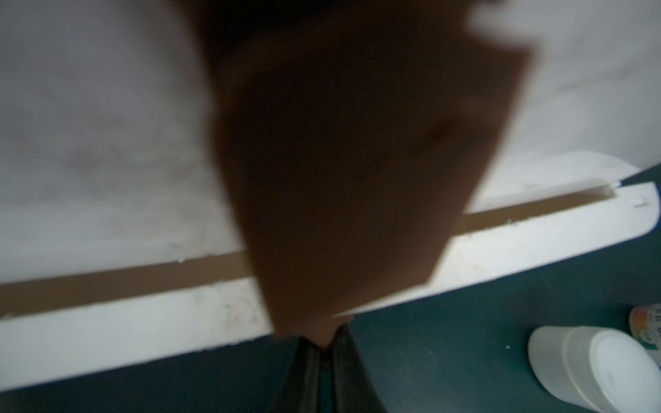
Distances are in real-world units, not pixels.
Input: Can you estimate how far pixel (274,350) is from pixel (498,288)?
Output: ~13.5 centimeters
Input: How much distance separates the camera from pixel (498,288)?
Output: ~14.0 centimeters
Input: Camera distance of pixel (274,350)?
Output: ~11.8 centimeters
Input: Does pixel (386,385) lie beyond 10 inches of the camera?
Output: no
